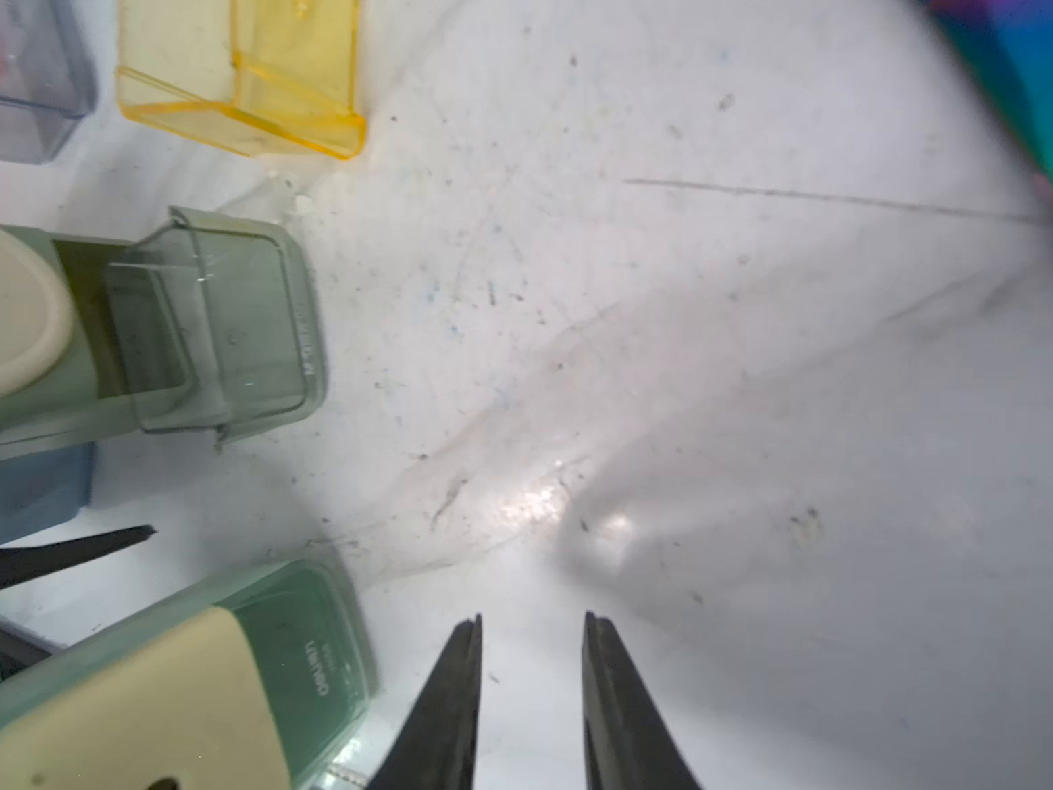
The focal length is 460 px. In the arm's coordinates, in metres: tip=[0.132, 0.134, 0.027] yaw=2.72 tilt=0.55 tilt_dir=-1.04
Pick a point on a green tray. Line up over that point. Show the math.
Green tray: at (296, 653)
Going straight down, the gripper lands at: (573, 590)
Gap right in the image ≈ -0.076 m
Gap up in the image ≈ -0.028 m
Image right, in the arm's axes = (cos(yaw), sin(yaw)) = (cos(2.72), sin(2.72)) = (-0.912, 0.409)
Image up, in the arm's axes = (-sin(yaw), cos(yaw)) = (-0.409, -0.912)
Move = gap right × image right + gap up × image up = -0.076 × (-0.912, 0.409) + (-0.028) × (-0.409, -0.912) = (0.081, -0.006) m
Target = tip + move = (0.132, 0.134) + (0.081, -0.006) = (0.213, 0.128) m
Length of the move = √(0.081² + (-0.006)²) = 0.081 m
Lined up already (within 0.02 m)? 0.081 ≥ 0.02, so no
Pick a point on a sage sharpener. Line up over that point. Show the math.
Sage sharpener: at (9, 421)
Going straight down, the gripper lands at: (573, 590)
Gap right in the image ≈ -0.153 m
Gap up in the image ≈ 0.035 m
Image right, in the arm's axes = (cos(yaw), sin(yaw)) = (cos(2.72), sin(2.72)) = (-0.912, 0.409)
Image up, in the arm's axes = (-sin(yaw), cos(yaw)) = (-0.409, -0.912)
Move = gap right × image right + gap up × image up = -0.153 × (-0.912, 0.409) + 0.035 × (-0.409, -0.912) = (0.125, -0.094) m
Target = tip + move = (0.132, 0.134) + (0.125, -0.094) = (0.257, 0.040) m
Length of the move = √(0.125² + (-0.094)²) = 0.156 m
Lined up already (within 0.02 m)? 0.156 ≥ 0.02, so no
